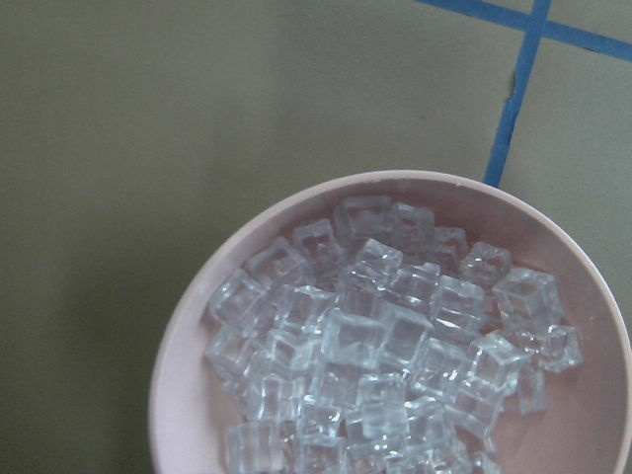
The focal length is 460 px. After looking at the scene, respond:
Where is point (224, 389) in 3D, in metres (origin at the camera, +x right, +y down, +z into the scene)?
(-0.049, 0.082, 0.243)

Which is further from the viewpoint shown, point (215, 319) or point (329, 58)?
point (329, 58)

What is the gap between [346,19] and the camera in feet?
0.886

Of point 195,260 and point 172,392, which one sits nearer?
point 172,392

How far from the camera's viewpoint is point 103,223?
27.6cm

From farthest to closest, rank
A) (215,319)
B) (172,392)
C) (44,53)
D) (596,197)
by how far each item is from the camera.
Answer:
(596,197) > (44,53) > (215,319) > (172,392)

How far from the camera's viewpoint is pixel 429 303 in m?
0.227

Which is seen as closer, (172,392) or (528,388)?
(172,392)

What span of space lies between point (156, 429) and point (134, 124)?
174 mm

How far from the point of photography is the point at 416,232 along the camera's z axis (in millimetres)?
225

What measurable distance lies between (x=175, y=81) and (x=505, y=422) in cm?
27.0

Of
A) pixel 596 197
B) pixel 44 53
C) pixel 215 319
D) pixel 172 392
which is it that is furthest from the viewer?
pixel 596 197

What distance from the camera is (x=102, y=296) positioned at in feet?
0.918

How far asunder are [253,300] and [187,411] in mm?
60

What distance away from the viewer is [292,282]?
0.233 meters

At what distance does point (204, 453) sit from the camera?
224mm

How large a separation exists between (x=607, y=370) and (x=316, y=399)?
134 millimetres

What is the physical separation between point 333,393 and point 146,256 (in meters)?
0.140

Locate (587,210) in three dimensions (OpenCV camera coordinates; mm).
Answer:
(170, -15, 286)

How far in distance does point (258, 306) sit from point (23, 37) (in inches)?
8.30

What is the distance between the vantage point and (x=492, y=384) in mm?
224

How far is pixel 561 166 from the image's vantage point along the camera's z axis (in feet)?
0.928

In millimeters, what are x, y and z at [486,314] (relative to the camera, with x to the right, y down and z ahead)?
(85, 40, 227)
